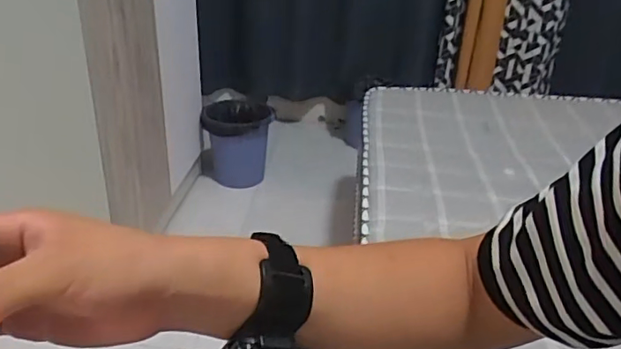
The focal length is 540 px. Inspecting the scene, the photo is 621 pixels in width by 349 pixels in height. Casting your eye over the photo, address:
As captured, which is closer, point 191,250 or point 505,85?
point 191,250

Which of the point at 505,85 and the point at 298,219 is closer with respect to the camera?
the point at 298,219

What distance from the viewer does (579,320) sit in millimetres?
326

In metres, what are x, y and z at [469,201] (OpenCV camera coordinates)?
(0.315, 0.053, 1.072)

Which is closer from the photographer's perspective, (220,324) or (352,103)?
(220,324)

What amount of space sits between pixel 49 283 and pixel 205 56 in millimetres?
1736

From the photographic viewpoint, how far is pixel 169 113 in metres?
1.961

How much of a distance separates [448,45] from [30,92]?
4.924 feet

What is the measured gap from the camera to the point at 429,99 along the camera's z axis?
61.03 inches

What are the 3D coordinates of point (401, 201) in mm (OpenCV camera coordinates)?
(175, 52, 1041)

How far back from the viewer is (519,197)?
1.117 m

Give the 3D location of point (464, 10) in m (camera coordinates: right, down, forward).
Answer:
(0.594, -0.635, 2.095)

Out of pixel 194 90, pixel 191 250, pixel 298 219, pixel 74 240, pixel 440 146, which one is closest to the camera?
pixel 74 240

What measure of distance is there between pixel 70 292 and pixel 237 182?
1.570 meters

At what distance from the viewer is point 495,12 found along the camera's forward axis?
2.190 m

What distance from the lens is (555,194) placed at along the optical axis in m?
0.346

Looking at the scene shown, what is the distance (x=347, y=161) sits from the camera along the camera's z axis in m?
1.944

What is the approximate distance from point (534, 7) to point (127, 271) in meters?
2.203

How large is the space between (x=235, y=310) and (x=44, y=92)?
160.3 cm

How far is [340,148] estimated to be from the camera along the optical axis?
1997 millimetres

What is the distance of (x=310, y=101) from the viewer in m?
2.220

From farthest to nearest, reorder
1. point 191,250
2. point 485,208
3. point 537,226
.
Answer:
1. point 485,208
2. point 537,226
3. point 191,250

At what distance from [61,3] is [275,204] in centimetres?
86.6
